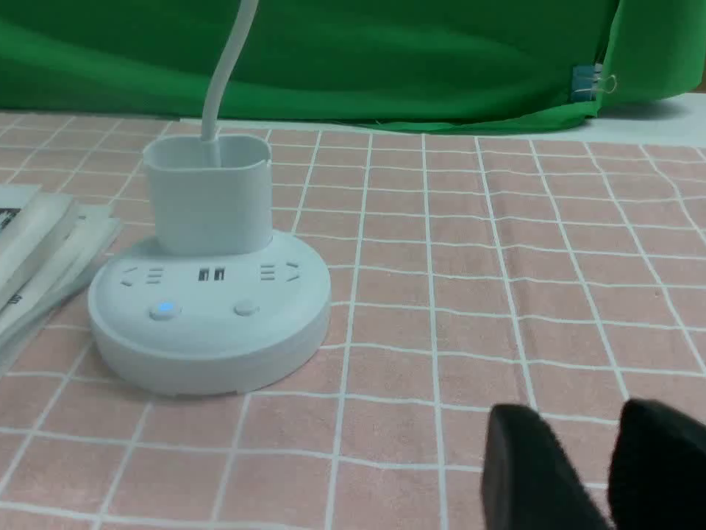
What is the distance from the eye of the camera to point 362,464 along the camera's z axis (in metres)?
0.30

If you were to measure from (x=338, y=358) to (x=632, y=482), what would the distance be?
0.26 m

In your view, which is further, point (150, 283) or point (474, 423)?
point (150, 283)

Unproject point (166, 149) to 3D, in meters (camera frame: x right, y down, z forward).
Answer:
(-0.105, -0.065, 0.374)

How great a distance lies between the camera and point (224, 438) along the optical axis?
1.016 feet

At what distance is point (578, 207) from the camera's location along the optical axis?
1.681ft

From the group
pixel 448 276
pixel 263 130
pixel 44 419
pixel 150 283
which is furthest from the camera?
pixel 263 130

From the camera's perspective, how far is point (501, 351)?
1.213 feet

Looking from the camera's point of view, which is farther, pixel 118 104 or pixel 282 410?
pixel 118 104

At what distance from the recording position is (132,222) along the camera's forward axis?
47.2 cm

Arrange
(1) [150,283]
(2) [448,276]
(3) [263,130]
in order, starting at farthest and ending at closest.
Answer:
1. (3) [263,130]
2. (2) [448,276]
3. (1) [150,283]

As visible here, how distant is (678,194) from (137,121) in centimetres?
47.1

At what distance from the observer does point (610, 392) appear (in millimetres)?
347

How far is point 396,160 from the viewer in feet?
1.88

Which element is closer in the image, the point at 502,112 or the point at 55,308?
the point at 55,308

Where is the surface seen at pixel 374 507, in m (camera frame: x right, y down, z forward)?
(0.009, 0.103, 0.282)

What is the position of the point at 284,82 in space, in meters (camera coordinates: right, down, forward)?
(-0.065, -0.173, 0.636)

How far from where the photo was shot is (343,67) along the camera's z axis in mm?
626

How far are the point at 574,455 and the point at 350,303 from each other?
0.15 meters

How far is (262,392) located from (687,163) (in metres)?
0.44

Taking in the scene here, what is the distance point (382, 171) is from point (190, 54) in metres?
0.22

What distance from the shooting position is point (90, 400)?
1.069ft

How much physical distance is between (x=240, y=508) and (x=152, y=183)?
18.0cm
